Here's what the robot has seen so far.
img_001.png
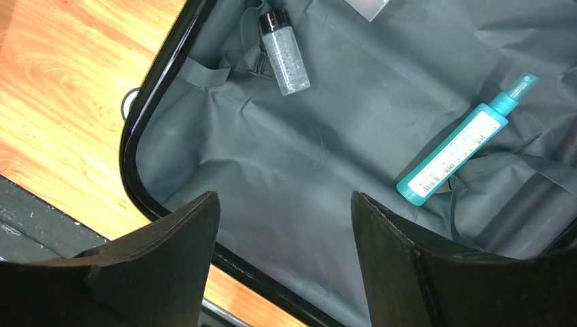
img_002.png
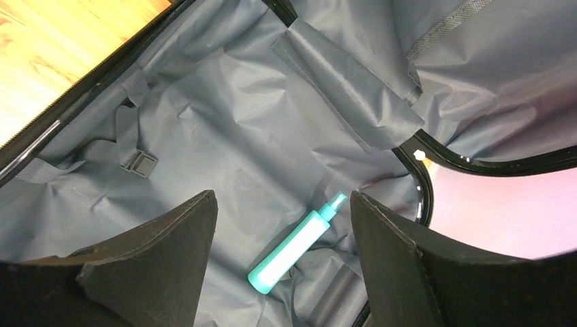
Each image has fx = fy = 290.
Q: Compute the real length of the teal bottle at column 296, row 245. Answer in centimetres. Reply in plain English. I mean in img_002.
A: A ruler laid along the teal bottle at column 296, row 245 would read about 17.7 centimetres.
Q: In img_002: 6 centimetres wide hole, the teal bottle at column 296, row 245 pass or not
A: yes
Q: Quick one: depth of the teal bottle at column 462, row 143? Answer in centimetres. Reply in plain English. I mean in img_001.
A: Relative to the camera, the teal bottle at column 462, row 143 sits at a depth of 31.5 centimetres.
